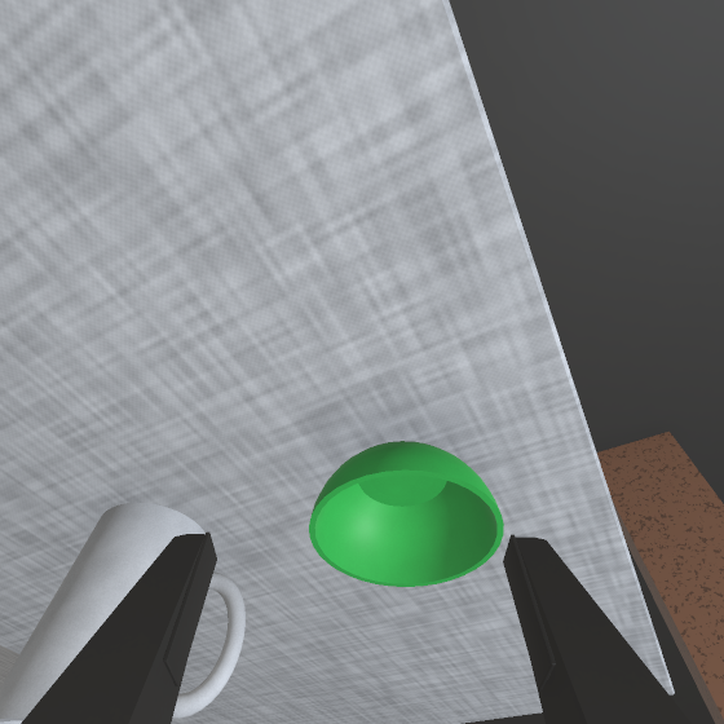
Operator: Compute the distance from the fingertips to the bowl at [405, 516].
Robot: Around 17.4 cm.
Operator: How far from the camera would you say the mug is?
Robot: Around 22.9 cm.
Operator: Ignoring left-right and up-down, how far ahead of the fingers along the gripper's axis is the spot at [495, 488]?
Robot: Around 11.6 cm.
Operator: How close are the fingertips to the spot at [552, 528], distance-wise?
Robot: Around 22.3 cm.
